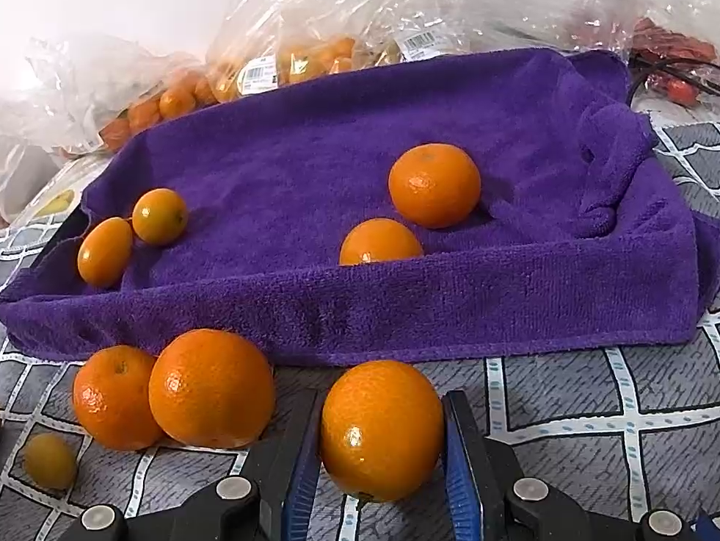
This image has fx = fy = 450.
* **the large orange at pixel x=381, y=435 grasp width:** 29 mm
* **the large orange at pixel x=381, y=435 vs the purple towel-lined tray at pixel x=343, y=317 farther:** the purple towel-lined tray
